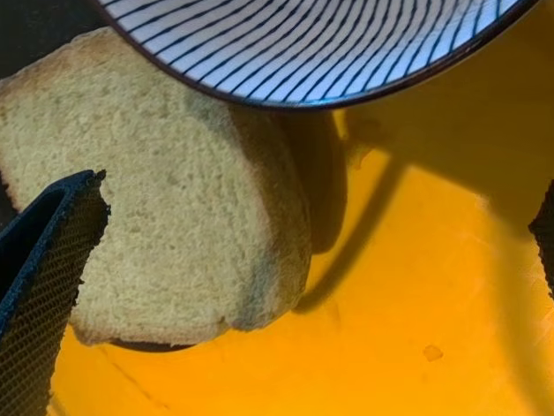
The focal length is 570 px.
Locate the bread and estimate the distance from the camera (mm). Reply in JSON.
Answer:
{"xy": [157, 201], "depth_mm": 166}

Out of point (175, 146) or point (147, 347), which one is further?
point (147, 347)

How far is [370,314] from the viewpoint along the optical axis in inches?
6.99

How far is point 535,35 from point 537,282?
6.1cm

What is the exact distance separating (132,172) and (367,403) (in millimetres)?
110

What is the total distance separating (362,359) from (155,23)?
0.124 metres

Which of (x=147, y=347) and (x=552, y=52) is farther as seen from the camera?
(x=147, y=347)

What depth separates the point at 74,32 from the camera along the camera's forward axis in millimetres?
180

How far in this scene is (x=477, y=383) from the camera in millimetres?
165

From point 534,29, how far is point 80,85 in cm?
12.6

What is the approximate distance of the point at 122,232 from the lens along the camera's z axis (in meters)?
0.182

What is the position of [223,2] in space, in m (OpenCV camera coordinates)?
(-0.012, -0.045, 0.125)

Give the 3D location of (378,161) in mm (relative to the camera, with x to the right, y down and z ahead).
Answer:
(28, -13, 157)

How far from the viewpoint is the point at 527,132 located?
13.4 centimetres

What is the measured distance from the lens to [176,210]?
0.162 meters

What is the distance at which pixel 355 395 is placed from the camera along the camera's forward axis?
0.637 feet

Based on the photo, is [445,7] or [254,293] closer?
[445,7]

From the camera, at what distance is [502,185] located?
0.141 meters
